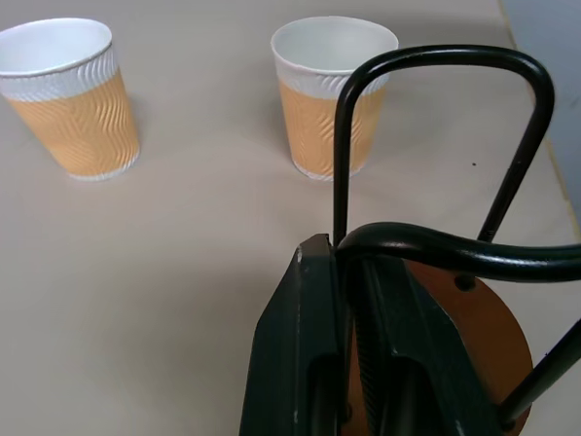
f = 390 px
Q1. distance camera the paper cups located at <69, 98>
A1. 220 millimeters

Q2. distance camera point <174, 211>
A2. 249 millimeters

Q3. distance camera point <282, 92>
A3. 231 millimeters

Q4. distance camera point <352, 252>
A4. 77 millimeters

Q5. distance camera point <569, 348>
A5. 92 millimeters

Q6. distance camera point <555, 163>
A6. 264 millimeters

